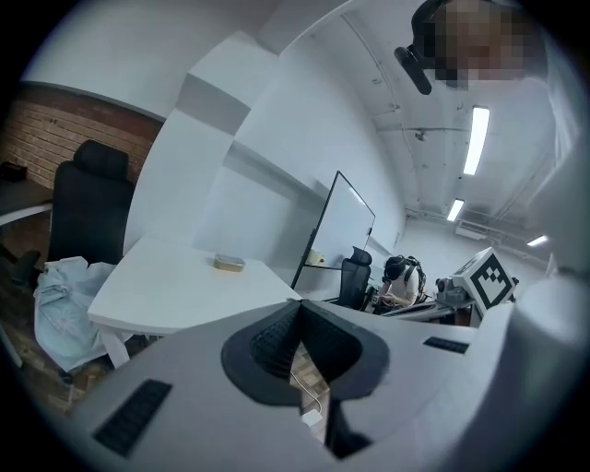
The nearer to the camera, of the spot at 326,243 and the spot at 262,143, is the spot at 262,143.
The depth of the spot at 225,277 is 0.58 m.
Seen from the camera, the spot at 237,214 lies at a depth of 1.02 m.
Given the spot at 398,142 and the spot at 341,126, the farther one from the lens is the spot at 398,142.
